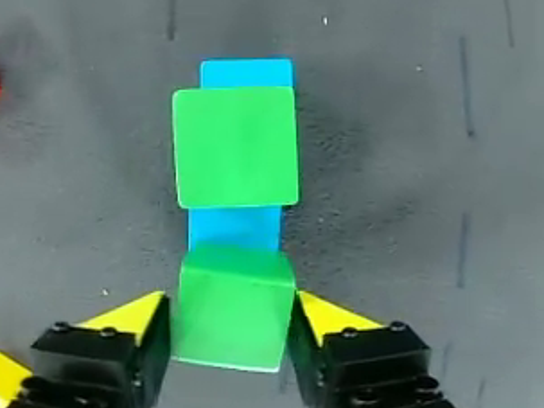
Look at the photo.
If you measured from the camera, how much farther would the spot at pixel [221, 407] be than the green cube located at [234, 288]?
(A) 10.2 cm
(B) 7.0 cm
(C) 15.0 cm
(B)

In terms of distance to the camera, which is greater: the spot at pixel [115, 401] or the spot at pixel [494, 349]?
(A) the spot at pixel [115, 401]
(B) the spot at pixel [494, 349]
(B)

Which is nearer in depth, the spot at pixel [410, 372] or the spot at pixel [277, 279]?
(A) the spot at pixel [277, 279]
(B) the spot at pixel [410, 372]
(B)

Depth to the spot at pixel [399, 311], please.
(A) 35.6 cm
(B) 16.5 cm
(C) 7.7 cm
(D) 3.6 cm
(B)

